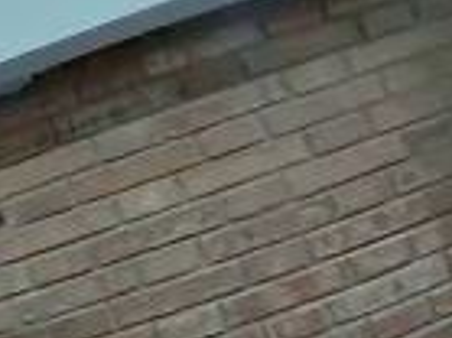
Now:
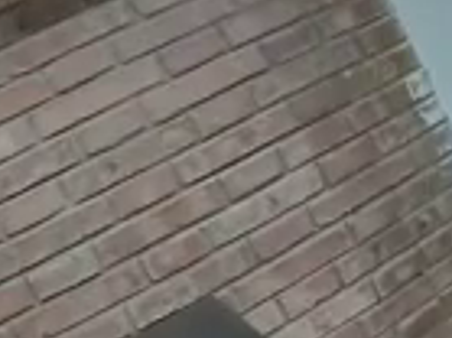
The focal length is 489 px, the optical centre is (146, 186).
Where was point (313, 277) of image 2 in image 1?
out of view
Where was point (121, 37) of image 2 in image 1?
[273, 112]
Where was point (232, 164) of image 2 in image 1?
[363, 245]
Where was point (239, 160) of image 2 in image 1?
[370, 243]
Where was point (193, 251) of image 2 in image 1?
[314, 324]
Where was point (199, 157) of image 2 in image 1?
[333, 235]
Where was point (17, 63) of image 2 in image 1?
[174, 125]
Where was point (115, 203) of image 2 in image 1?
[248, 268]
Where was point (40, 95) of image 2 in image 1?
[191, 158]
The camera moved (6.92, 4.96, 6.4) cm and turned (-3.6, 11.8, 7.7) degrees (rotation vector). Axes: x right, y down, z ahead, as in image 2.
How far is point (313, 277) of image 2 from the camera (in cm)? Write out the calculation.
Match in image 1: out of view, so can't triangulate
Estimated depth ≈ 84.7 cm
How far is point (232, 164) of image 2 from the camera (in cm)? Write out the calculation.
Match in image 1: (363, 245)
Lens distortion: too large to triangulate
Estimated depth ≈ 83.8 cm
